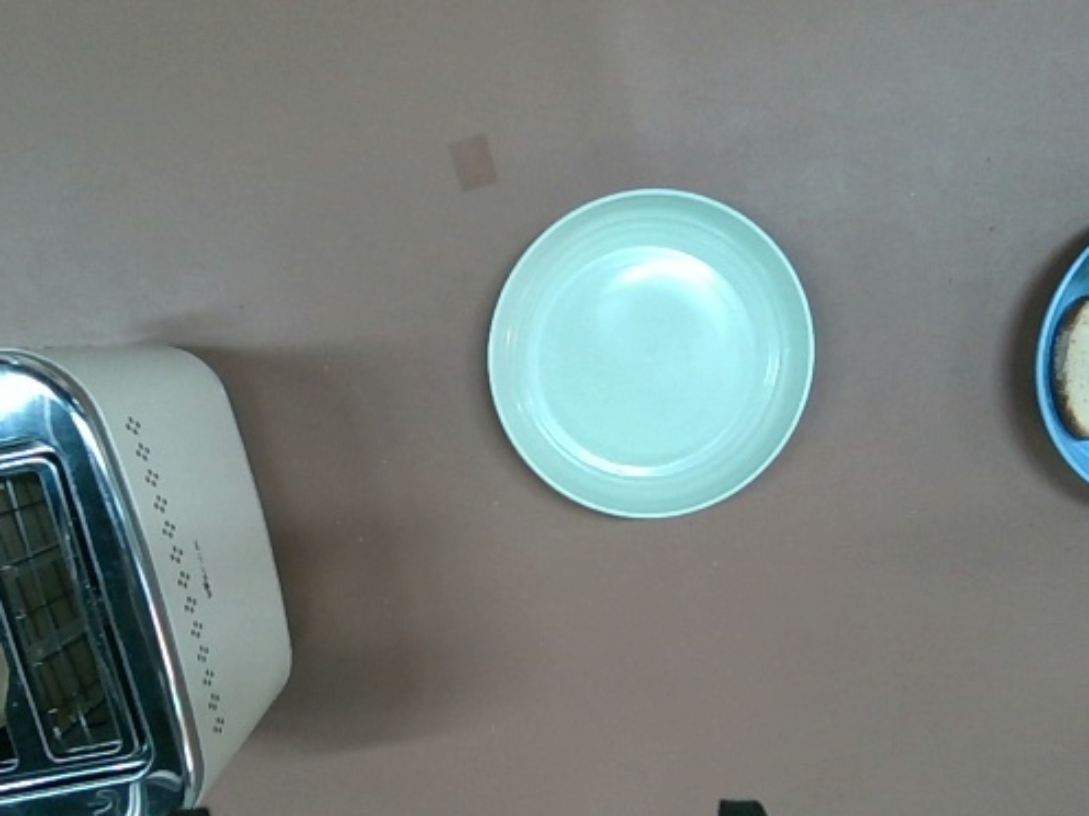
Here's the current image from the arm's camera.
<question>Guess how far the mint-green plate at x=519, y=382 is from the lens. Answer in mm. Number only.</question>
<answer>531</answer>
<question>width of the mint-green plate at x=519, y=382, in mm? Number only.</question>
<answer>199</answer>
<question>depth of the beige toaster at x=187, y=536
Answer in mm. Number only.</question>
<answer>431</answer>
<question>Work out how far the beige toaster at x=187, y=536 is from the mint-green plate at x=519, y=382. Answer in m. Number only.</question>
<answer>0.216</answer>
